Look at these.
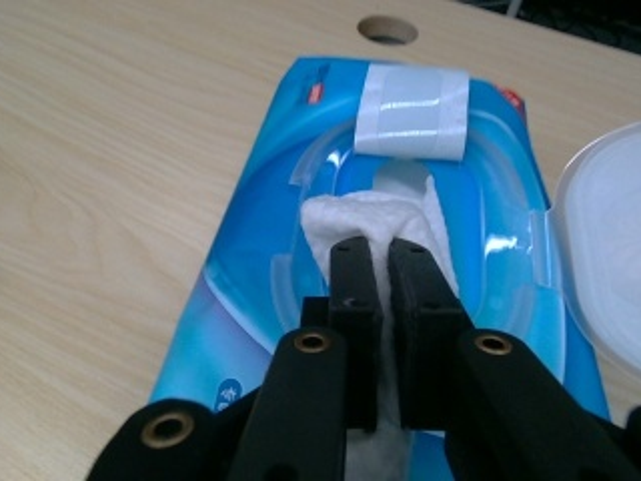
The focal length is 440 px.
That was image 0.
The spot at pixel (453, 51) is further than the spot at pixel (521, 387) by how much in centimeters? 27.6 cm.
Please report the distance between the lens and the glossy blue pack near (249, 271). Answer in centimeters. 13.4 cm.
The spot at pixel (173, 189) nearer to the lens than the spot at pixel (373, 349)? No.
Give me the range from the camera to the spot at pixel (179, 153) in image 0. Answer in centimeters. 25.1 cm.
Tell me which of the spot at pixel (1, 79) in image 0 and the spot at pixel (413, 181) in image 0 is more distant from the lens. The spot at pixel (1, 79) in image 0.
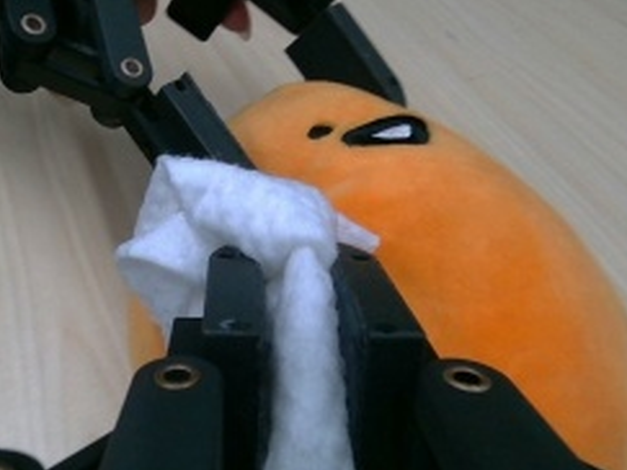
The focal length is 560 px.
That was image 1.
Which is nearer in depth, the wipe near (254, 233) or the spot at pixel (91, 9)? The wipe near (254, 233).
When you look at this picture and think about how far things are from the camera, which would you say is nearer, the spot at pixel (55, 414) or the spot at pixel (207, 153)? The spot at pixel (207, 153).
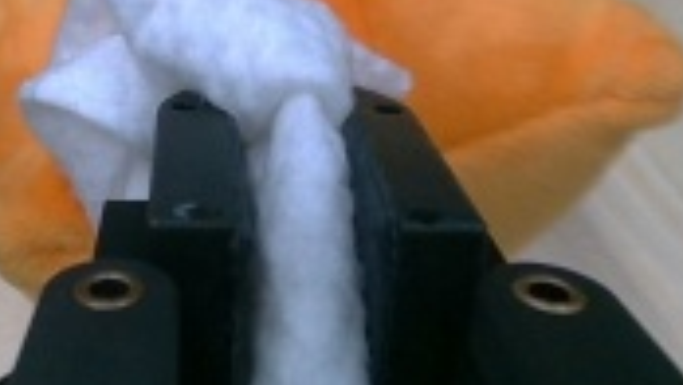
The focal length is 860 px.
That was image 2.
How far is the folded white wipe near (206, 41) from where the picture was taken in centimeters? 9.6 cm.
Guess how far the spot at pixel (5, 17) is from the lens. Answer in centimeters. 12.1 cm.
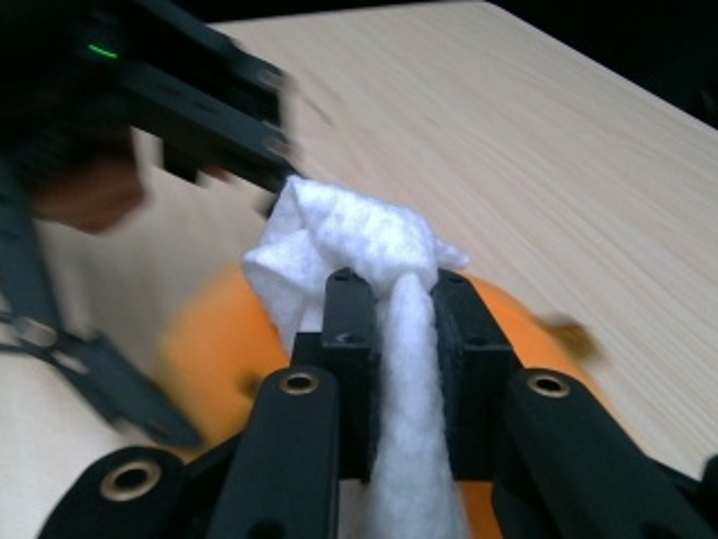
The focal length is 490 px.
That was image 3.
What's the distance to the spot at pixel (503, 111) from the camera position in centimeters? 42.3 cm.
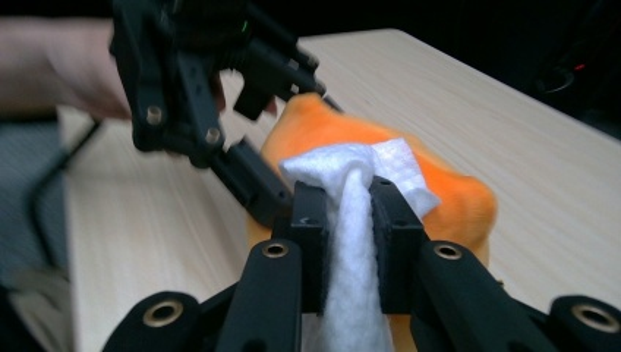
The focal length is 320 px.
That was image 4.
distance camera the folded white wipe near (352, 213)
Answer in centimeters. 8.8 cm.
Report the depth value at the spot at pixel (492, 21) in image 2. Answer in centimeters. 12.5 cm.
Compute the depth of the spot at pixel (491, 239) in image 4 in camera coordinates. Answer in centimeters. 27.2 cm.
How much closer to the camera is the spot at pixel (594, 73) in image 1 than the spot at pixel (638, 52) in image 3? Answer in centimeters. 101.8 cm.
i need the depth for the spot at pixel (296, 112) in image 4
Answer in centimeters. 14.8 cm.
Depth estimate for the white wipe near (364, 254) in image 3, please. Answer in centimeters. 10.0 cm.
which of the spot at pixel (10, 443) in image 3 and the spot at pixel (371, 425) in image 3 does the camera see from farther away The spot at pixel (10, 443) in image 3.
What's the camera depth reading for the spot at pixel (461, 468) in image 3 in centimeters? 7.6 cm.
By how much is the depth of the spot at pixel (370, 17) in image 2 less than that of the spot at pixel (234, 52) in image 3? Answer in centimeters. 2.5 cm.
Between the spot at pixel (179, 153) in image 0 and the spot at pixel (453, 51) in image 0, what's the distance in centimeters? 22.4 cm.
